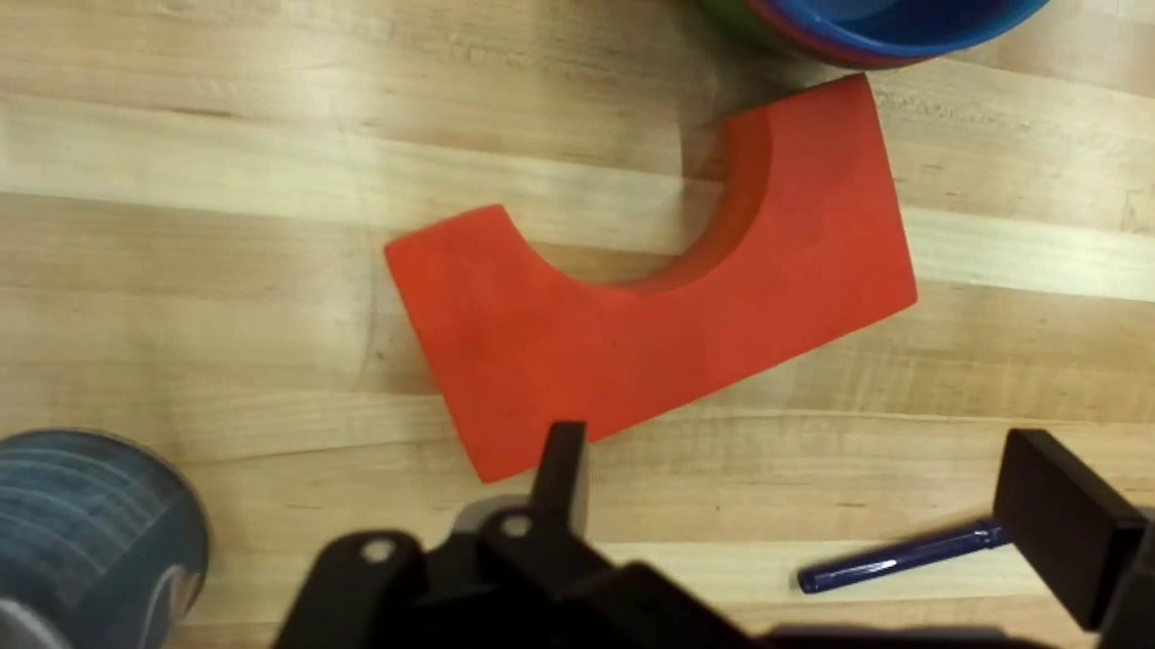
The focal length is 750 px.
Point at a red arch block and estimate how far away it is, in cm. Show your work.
Pixel: (658, 344)
Opposite edges: (429, 366), (895, 192)
Apparent span = √((895 - 429)² + (366 - 192)²) = 497 px
Real span ≈ 14.9 cm
Distance from the camera = focal length · real span / apparent span = 750 · 14.9 / 497 = 22.5 cm
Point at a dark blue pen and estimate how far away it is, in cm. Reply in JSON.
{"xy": [894, 557], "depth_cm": 30.3}
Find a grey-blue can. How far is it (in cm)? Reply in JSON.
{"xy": [94, 545], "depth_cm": 17.9}
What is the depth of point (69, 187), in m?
0.209
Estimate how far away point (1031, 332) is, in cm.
30.8
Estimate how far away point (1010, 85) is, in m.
0.281
